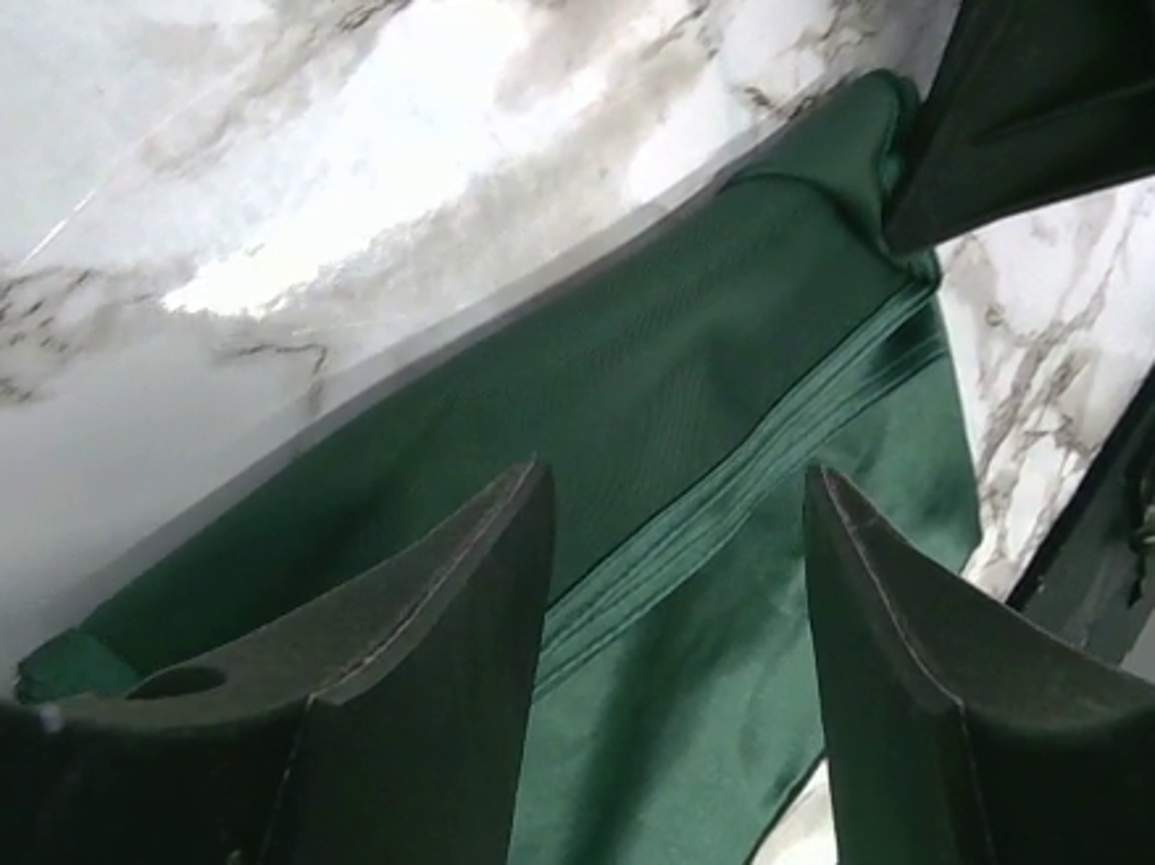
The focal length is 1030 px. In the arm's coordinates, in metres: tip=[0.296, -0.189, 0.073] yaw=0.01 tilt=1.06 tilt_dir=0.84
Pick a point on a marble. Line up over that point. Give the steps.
Marble: at (295, 32)
Going straight down, the gripper lands at: (460, 434)
Error right in the picture ≈ -0.024 m
Error up in the picture ≈ 0.065 m
Picture right, in the arm's axes = (cos(yaw), sin(yaw)) = (cos(0.01), sin(0.01)) = (1.000, 0.010)
Picture up, in the arm's axes = (-sin(yaw), cos(yaw)) = (-0.010, 1.000)
Move = error right * picture right + error up * picture up = -0.024 * (1.000, 0.010) + 0.065 * (-0.010, 1.000) = (-0.025, 0.065) m
Goal = tip + move = (0.296, -0.189) + (-0.025, 0.065) = (0.271, -0.124) m
Distance to move = sqrt((-0.025)^2 + 0.065^2) = 0.070 m
Lined up already (within 0.02 m)? 0.070 >= 0.02, so no
